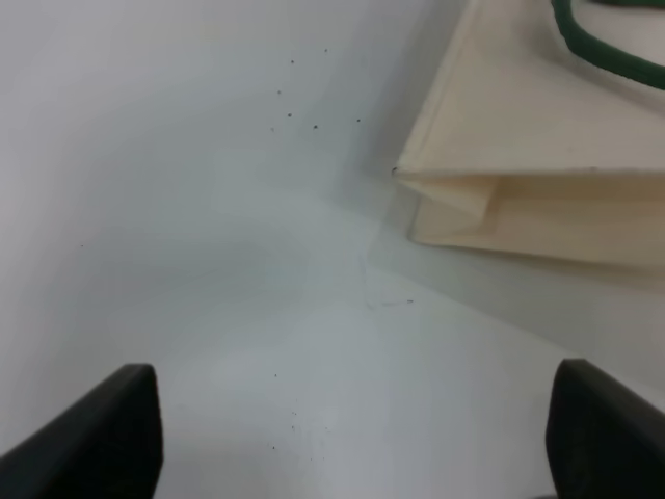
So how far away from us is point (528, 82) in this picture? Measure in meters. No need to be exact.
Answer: 0.42
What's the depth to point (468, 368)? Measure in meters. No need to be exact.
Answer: 0.38
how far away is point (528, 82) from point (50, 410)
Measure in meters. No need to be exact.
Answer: 0.36
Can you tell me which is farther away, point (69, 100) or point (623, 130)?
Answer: point (69, 100)
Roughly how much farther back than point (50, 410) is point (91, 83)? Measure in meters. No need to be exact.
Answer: 0.14
